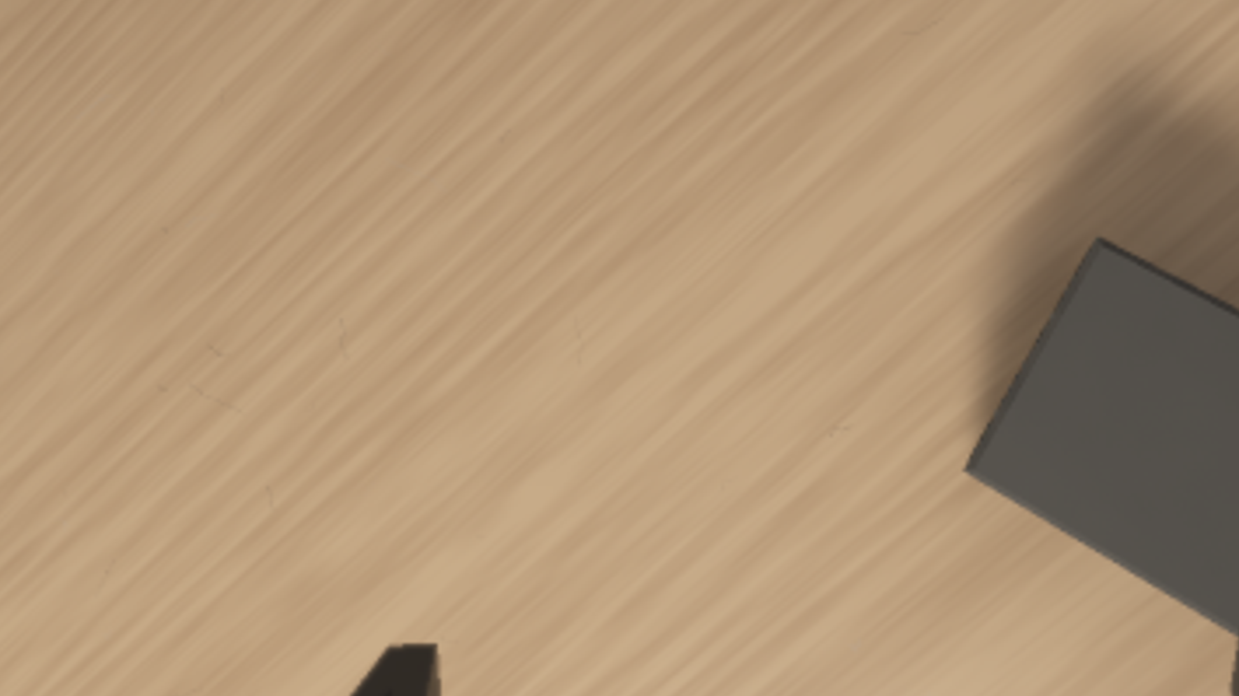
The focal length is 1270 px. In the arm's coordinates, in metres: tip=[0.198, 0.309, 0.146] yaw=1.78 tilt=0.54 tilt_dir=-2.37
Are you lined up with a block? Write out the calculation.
Block: at (1205, 449)
Where the gripper would land: (944, 473)
Error right in the picture ≈ 0.047 m
Error up in the picture ≈ 0.008 m
Picture right, in the arm's axes = (cos(yaw), sin(yaw)) = (cos(1.78), sin(1.78)) = (-0.208, 0.978)
Picture up, in the arm's axes = (-sin(yaw), cos(yaw)) = (-0.978, -0.208)
Move = error right × picture right + error up × picture up = 0.047 × (-0.208, 0.978) + 0.008 × (-0.978, -0.208) = (-0.018, 0.044) m
Goal = tip + move = (0.198, 0.309) + (-0.018, 0.044) = (0.180, 0.353) m
Length of the move = √((-0.018)² + 0.044²) = 0.048 m
Lined up (within 0.02 m)? 0.048 ≥ 0.02, so no
